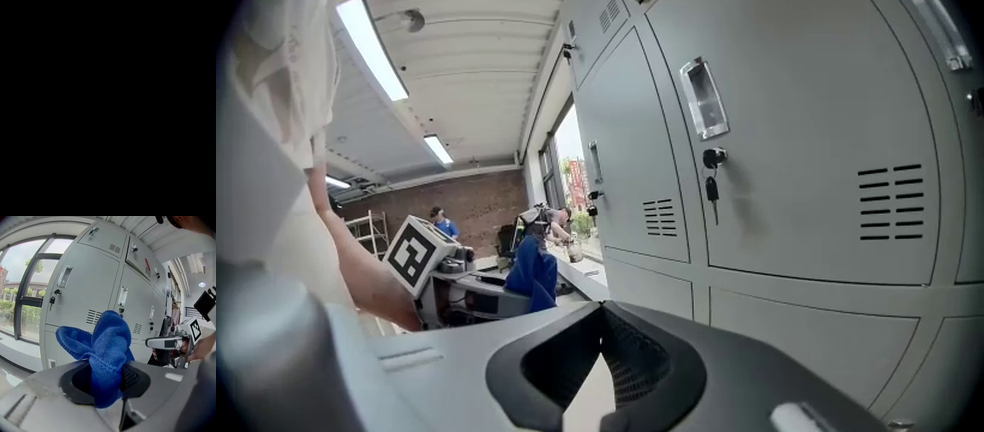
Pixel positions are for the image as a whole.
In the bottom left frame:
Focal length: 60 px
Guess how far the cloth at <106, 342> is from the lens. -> 8.8 cm from the camera.
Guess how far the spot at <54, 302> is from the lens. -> 18.1 cm from the camera.
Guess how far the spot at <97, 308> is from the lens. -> 27.4 cm from the camera.
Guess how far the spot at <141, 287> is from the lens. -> 36.3 cm from the camera.
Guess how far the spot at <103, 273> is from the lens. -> 25.7 cm from the camera.
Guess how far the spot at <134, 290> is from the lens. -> 34.1 cm from the camera.
